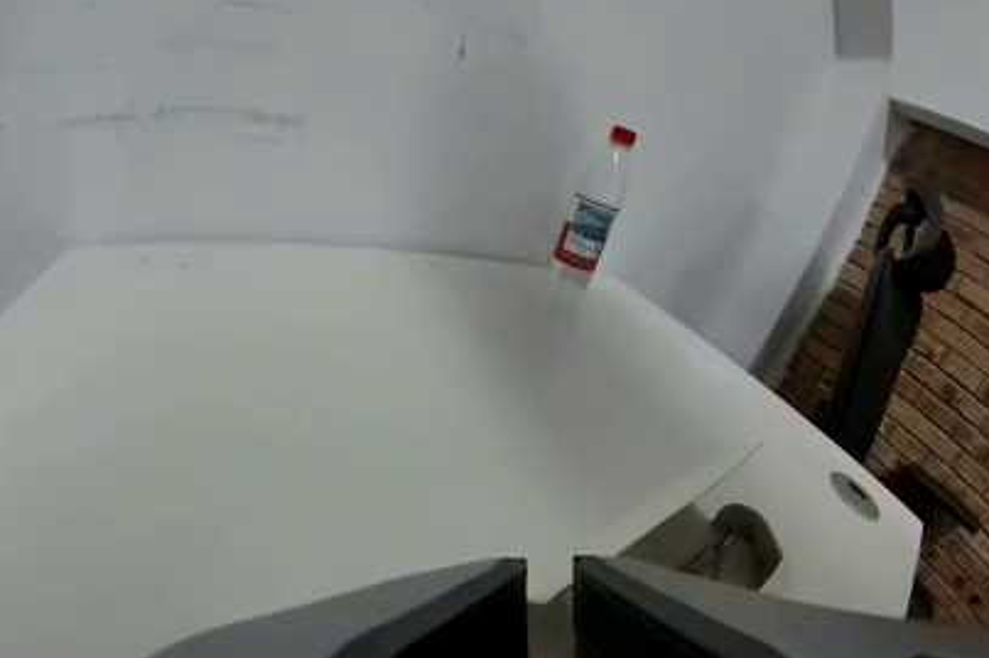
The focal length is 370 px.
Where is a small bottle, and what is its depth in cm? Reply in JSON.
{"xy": [604, 182], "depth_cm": 44.5}
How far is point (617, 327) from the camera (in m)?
0.458
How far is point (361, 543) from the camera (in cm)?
14.7
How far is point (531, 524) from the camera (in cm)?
18.6
